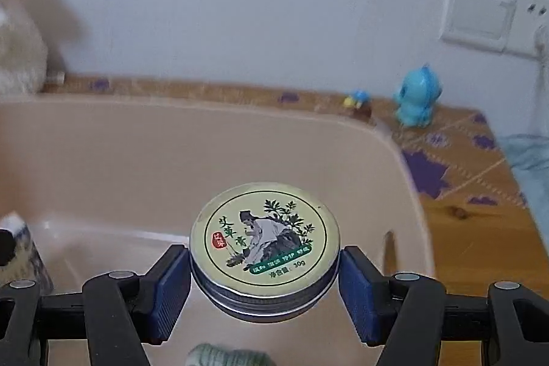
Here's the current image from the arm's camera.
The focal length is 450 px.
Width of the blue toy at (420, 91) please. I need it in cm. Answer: Approximately 4.3 cm
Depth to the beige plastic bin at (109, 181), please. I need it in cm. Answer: Approximately 32.3 cm
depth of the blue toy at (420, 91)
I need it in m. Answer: Approximately 0.482 m
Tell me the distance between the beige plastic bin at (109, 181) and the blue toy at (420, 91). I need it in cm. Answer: Approximately 34.0 cm
